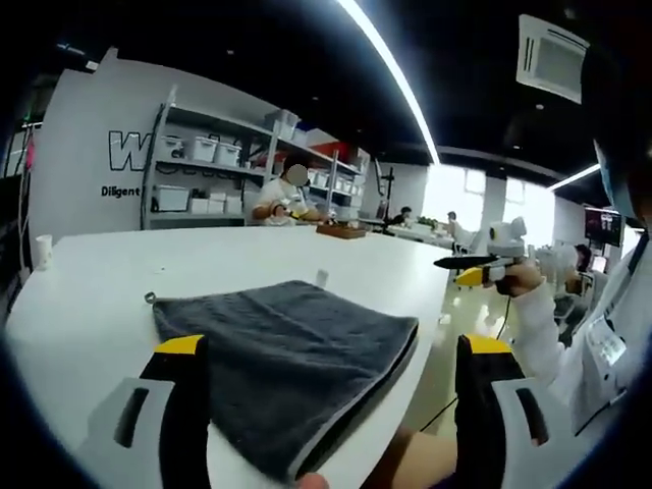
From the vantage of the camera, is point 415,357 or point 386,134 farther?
point 386,134

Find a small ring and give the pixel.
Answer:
(150,297)

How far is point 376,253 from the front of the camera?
43.44 inches

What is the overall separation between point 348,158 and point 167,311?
5403 millimetres

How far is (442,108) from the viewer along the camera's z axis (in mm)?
2909

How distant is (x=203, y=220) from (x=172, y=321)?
8.358 feet

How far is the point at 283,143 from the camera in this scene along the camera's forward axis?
292.2 centimetres

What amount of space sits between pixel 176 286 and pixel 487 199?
651.2 centimetres

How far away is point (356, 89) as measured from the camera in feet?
9.814

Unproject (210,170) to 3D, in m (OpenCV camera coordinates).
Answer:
(-1.562, -0.956, 2.386)

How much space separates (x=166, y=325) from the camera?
0.241 m

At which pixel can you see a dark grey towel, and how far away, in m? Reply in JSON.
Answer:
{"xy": [284, 357], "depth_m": 0.248}

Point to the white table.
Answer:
[93, 295]

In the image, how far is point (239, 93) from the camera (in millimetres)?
2527

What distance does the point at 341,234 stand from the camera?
1457mm

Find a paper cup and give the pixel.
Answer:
(43, 250)

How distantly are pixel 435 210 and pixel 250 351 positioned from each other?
238.62 inches

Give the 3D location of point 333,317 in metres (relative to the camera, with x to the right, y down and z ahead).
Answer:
(0.006, 0.136, 0.385)

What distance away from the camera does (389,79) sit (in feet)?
8.281

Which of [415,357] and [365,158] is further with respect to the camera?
[365,158]

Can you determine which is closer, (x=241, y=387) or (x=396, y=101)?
(x=241, y=387)
